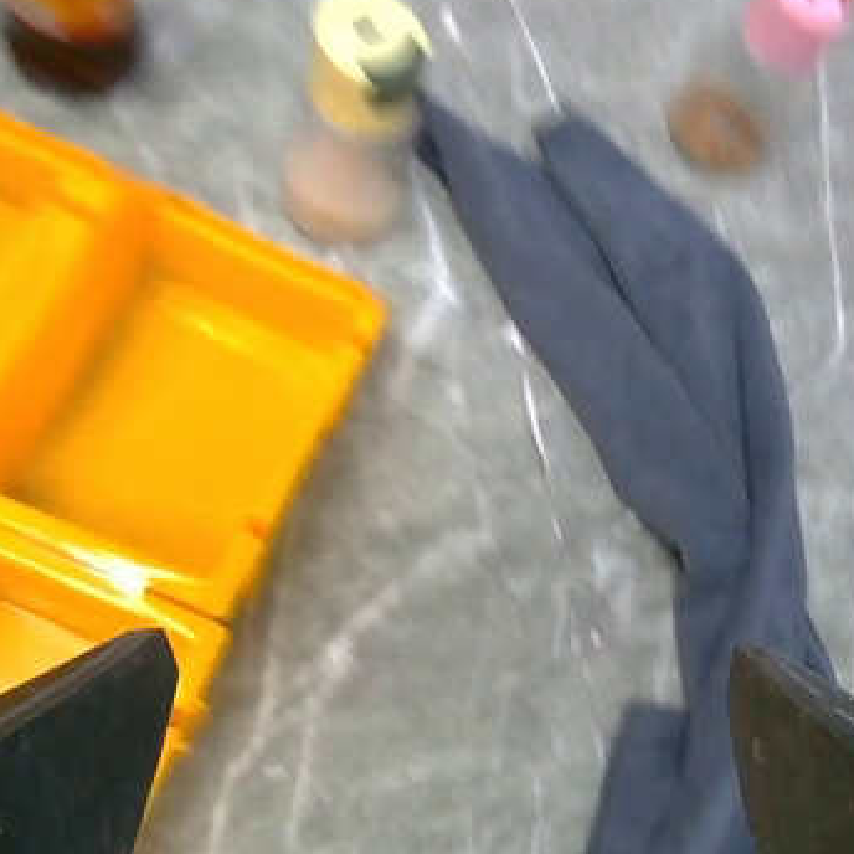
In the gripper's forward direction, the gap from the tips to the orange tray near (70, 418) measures 8.9 in.
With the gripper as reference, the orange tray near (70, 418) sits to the left.
